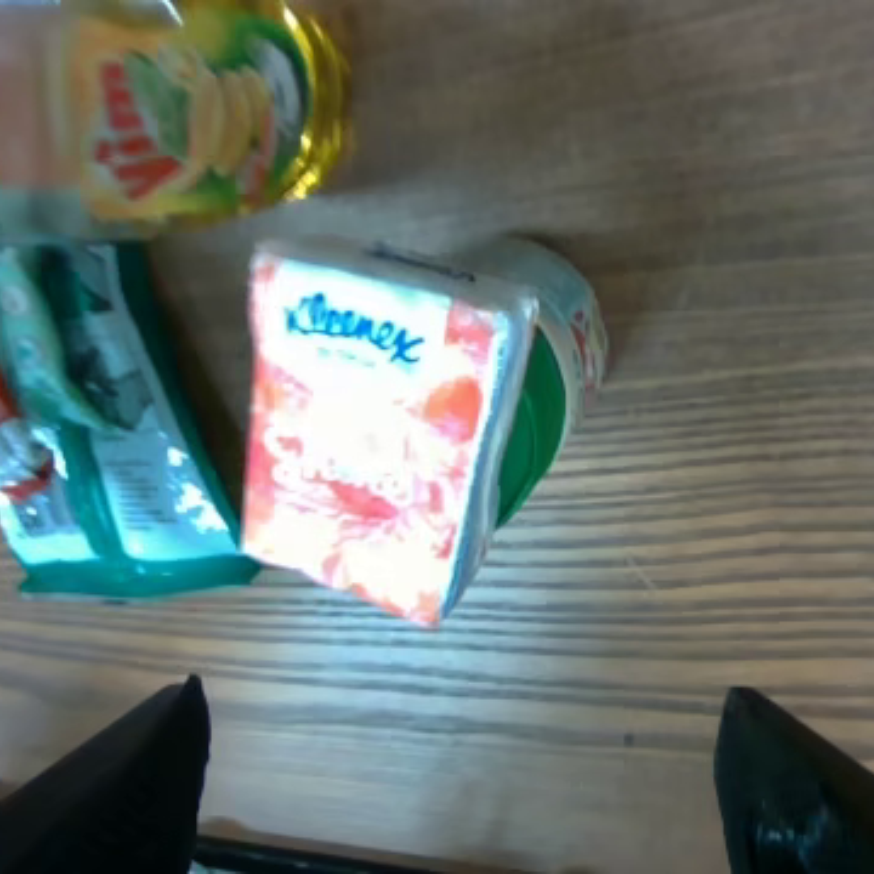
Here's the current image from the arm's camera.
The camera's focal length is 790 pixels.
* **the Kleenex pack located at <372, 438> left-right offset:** left 2 centimeters
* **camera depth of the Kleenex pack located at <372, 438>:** 16 centimeters
